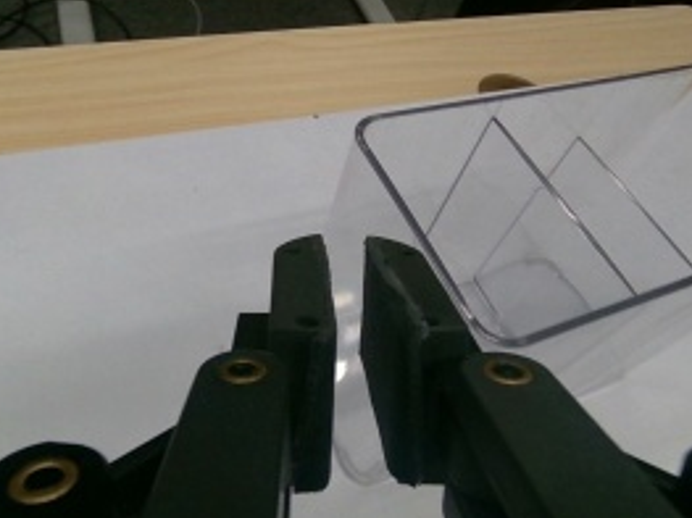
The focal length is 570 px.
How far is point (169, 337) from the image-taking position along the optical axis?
198 millimetres

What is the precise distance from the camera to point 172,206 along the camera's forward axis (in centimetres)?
23.2

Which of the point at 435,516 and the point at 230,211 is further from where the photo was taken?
the point at 230,211

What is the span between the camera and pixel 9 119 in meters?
0.267

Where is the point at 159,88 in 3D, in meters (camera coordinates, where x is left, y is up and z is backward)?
(0.100, 0.091, -0.302)

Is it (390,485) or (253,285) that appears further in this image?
(253,285)

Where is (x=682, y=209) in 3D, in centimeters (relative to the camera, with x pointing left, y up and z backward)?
(-10.5, 1.5, -18.6)

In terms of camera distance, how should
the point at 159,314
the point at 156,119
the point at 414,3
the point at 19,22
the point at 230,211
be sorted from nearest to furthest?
the point at 159,314, the point at 230,211, the point at 156,119, the point at 19,22, the point at 414,3

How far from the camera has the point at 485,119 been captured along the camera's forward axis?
15.1cm

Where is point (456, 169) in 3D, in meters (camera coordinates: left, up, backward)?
(-0.030, 0.025, -0.162)

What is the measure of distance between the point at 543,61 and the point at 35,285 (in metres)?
0.346

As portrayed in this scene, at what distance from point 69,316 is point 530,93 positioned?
16.3 cm

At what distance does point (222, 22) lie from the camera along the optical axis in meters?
1.386

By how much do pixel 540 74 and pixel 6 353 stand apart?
13.88 inches

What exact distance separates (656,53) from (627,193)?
308 millimetres

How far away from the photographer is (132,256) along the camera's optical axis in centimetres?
21.4

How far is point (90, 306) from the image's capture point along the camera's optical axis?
19.8 centimetres

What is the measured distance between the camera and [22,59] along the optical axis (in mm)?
293

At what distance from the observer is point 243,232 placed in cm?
23.3

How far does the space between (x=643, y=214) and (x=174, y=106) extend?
8.76 inches

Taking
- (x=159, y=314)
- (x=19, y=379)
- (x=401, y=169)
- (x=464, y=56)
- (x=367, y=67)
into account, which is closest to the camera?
(x=401, y=169)

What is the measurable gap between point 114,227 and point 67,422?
8.0 cm
